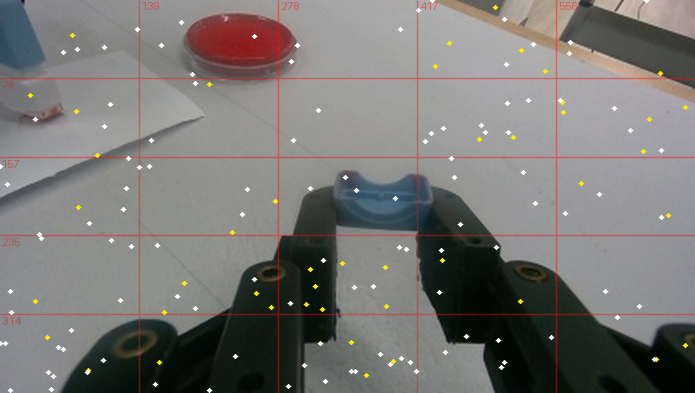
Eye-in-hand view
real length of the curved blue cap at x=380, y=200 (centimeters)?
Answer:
2.2 cm
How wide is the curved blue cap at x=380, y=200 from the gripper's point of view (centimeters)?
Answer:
1.0 cm
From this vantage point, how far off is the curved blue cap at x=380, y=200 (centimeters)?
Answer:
8.1 cm
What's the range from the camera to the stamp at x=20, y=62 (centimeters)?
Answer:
16.2 cm
